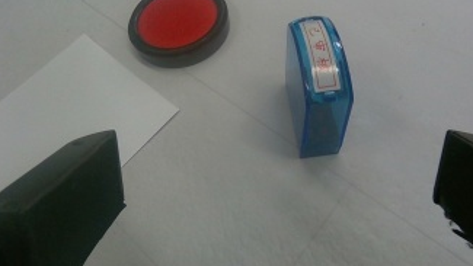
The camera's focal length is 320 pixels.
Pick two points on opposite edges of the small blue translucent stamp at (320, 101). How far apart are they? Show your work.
Real size ≈ 6.8 cm
Edges: (309, 18), (328, 153)
Size in pixels = sqrt((328 - 309)^2 + (153 - 18)^2) = 136 px
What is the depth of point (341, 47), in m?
0.130
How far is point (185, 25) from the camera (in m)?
0.211
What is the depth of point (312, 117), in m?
0.133
